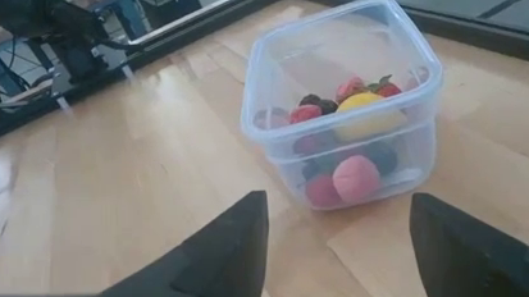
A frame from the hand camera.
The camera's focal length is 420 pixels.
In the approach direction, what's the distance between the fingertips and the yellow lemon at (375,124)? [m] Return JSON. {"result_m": 0.141}
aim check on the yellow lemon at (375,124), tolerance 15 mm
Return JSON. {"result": false}
